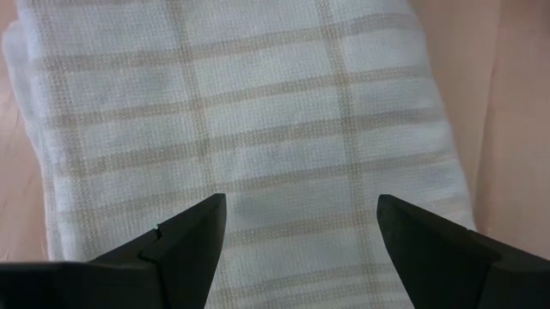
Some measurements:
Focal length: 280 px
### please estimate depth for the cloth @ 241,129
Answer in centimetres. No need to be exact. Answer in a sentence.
The camera sees the cloth @ 241,129 at a depth of 12 centimetres.

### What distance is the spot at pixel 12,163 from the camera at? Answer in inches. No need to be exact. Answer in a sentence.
The spot at pixel 12,163 lies at roughly 6 inches from the camera.

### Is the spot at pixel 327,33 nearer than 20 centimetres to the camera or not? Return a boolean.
True

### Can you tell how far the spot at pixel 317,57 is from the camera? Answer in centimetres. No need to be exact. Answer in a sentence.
The spot at pixel 317,57 sits 12 centimetres from the camera.

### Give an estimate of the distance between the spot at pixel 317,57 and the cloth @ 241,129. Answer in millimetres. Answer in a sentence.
Going straight from the spot at pixel 317,57 to the cloth @ 241,129 covers 44 millimetres.

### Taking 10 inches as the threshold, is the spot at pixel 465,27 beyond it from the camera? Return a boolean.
False

